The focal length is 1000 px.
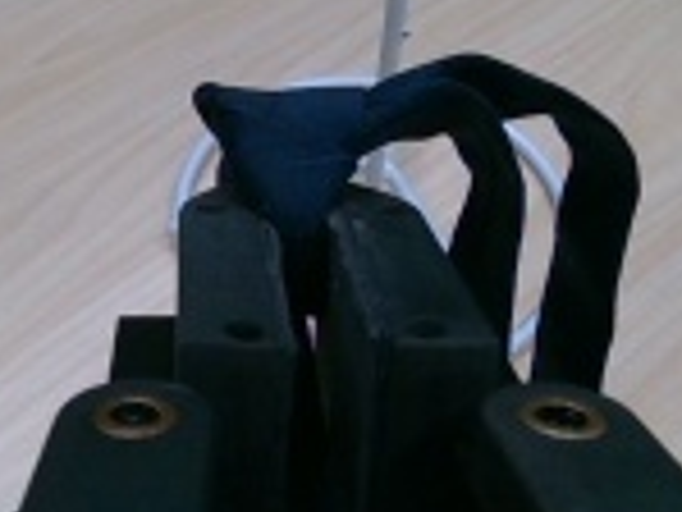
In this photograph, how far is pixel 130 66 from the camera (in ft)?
1.269

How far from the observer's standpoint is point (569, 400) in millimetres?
81

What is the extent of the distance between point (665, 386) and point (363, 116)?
0.743 ft

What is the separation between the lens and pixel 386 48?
0.278 m

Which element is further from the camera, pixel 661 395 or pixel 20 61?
pixel 20 61

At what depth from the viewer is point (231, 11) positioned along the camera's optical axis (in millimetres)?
412

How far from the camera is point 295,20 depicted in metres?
0.411

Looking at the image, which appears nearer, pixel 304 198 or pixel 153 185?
pixel 304 198

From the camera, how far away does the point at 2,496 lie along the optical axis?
0.275m

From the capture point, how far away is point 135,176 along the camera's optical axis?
1.158 feet

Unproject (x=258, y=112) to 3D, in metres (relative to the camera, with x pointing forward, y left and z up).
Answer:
(0.120, 0.010, 0.017)

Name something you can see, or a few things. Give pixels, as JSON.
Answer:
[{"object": "bow tie", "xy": [290, 148]}]

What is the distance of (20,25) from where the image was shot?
0.397 m

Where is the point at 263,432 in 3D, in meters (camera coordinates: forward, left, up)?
(0.084, 0.007, -0.015)

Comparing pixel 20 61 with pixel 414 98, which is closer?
pixel 414 98

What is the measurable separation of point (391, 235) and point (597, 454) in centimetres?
3.7

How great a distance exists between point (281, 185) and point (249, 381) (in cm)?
3.6

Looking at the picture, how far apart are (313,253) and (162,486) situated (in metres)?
0.047
